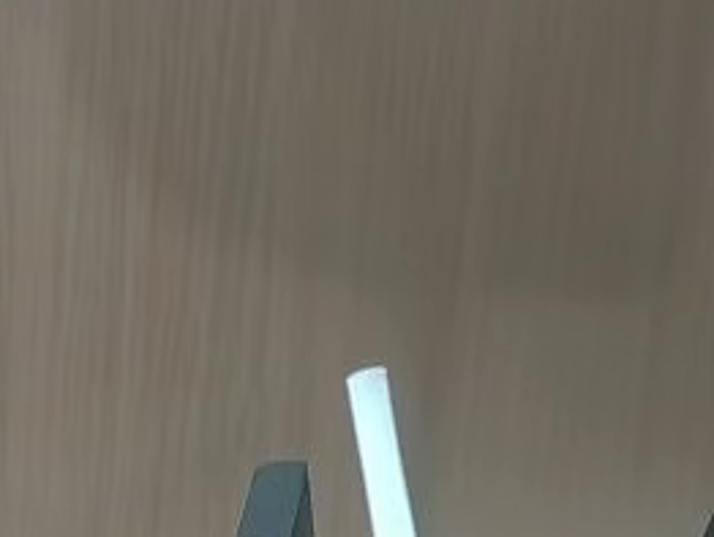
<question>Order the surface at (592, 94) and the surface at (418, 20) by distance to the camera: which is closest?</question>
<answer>The surface at (418, 20)</answer>
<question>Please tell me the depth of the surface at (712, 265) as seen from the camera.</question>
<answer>60.0 centimeters</answer>
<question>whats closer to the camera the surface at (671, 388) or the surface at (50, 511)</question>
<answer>The surface at (50, 511)</answer>
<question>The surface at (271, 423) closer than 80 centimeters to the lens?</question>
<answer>Yes</answer>
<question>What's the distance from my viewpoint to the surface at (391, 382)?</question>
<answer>46.1 centimeters</answer>
